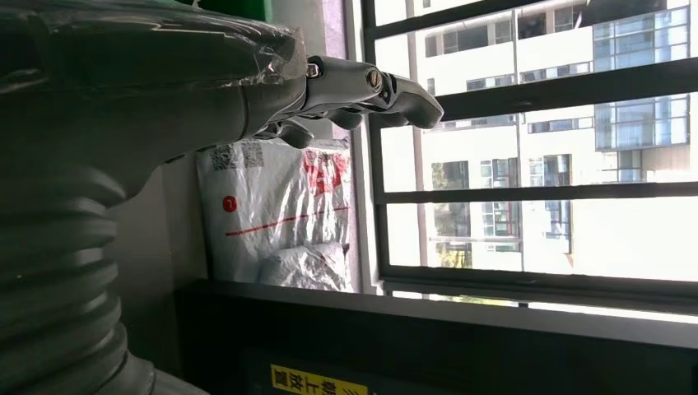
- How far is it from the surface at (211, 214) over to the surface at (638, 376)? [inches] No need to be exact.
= 16
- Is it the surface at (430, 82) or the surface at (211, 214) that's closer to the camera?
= surface at (211, 214)
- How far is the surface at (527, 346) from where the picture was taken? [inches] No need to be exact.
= 9
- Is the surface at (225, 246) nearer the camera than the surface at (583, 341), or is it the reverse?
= surface at (583, 341)
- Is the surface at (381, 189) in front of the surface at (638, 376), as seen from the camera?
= no
